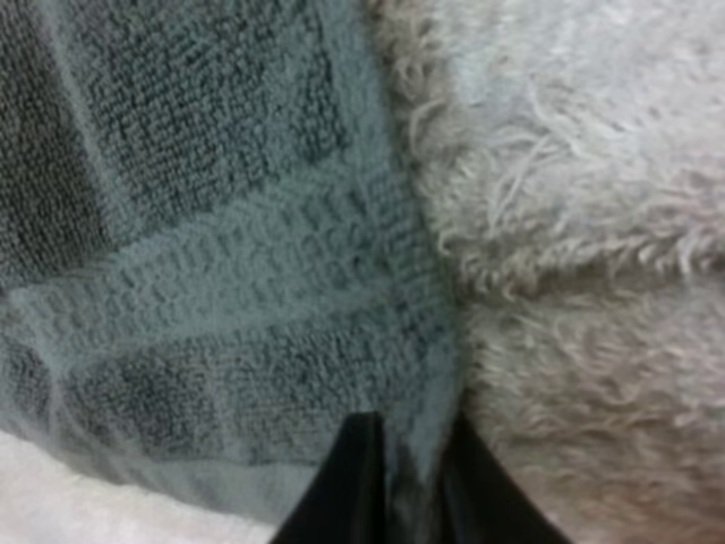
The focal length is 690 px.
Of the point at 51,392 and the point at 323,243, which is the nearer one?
the point at 323,243

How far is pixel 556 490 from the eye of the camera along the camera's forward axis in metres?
0.111

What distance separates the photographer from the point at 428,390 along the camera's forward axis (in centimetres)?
11.1

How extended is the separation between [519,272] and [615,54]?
0.032 metres

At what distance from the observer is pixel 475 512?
0.072m

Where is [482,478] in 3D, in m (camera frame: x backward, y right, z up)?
(-0.079, 0.013, -0.022)

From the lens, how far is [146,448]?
0.190 m

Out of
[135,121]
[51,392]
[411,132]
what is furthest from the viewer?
[51,392]

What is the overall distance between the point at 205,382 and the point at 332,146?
0.075m

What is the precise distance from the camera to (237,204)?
0.129m

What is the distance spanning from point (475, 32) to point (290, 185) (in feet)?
0.140

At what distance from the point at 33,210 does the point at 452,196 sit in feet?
0.387

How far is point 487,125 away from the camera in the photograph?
0.308 ft

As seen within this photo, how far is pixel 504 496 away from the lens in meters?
0.075

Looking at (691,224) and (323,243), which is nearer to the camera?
(691,224)

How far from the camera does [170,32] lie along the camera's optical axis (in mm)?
120

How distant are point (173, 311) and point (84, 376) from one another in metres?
0.052

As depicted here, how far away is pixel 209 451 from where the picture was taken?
0.175 meters

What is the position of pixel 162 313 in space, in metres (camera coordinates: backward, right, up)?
(-0.159, -0.048, -0.007)

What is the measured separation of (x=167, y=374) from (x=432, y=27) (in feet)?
0.365

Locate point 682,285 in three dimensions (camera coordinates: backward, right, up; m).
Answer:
(-0.086, 0.038, 0.000)

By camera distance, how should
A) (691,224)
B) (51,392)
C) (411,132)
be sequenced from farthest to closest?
(51,392)
(411,132)
(691,224)

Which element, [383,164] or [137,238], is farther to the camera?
[137,238]
